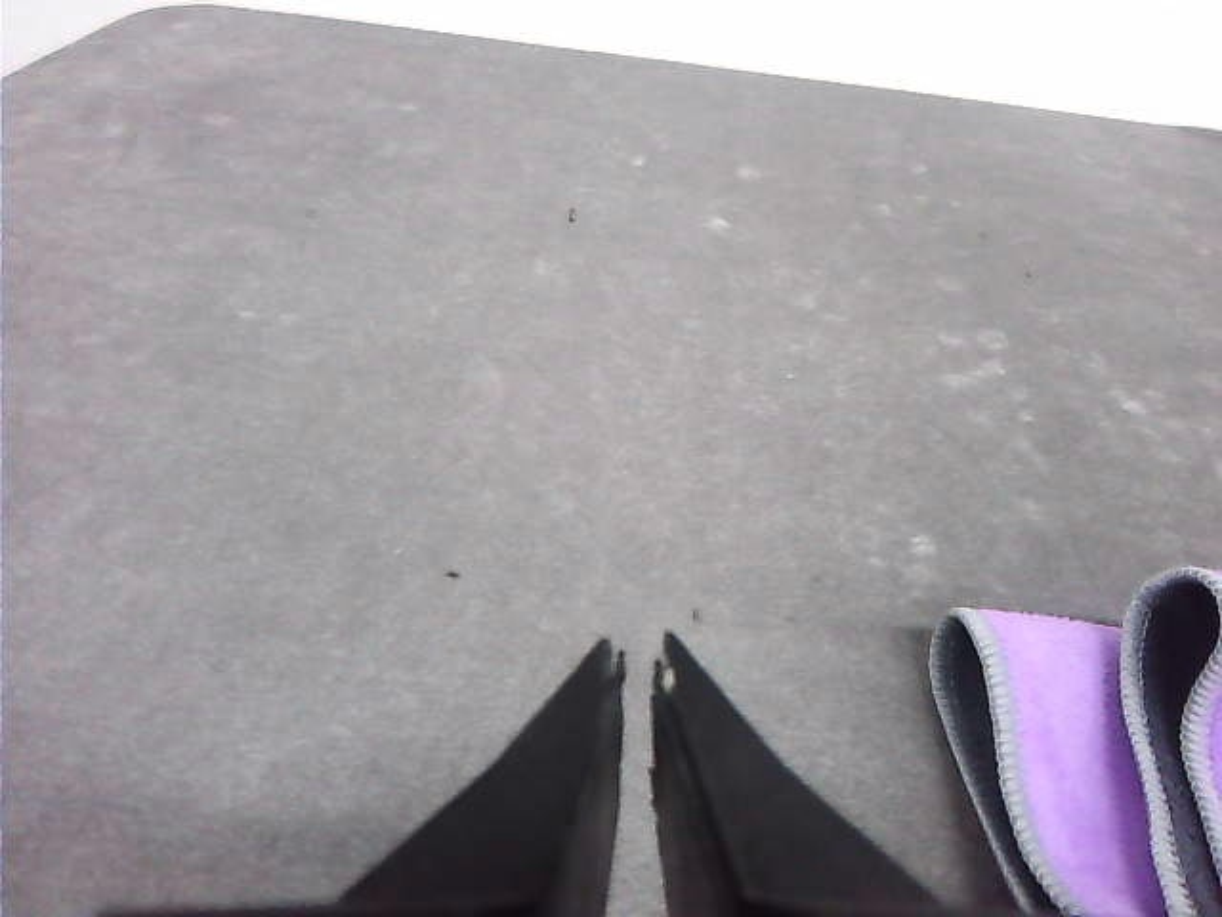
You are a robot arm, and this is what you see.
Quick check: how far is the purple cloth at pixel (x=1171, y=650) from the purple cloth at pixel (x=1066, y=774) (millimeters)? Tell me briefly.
I get 49 millimeters.
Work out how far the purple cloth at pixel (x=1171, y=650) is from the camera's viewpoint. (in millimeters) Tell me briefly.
Its depth is about 228 millimeters.
